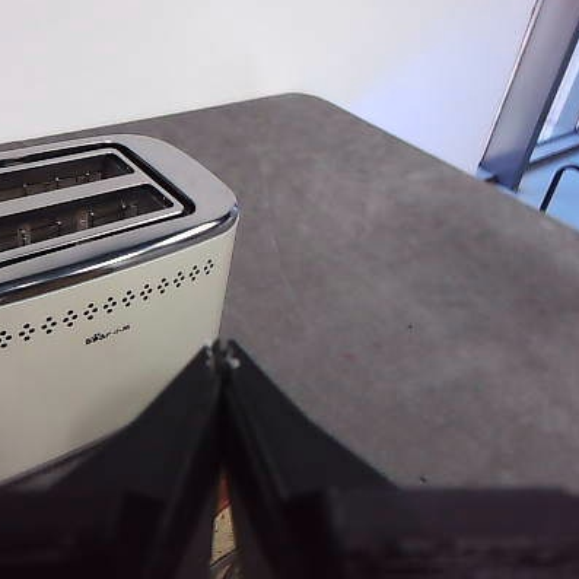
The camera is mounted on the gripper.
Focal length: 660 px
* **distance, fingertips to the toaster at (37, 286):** 25.5 cm
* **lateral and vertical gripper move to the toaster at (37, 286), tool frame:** 10.2 cm to the left, then 8.6 cm down
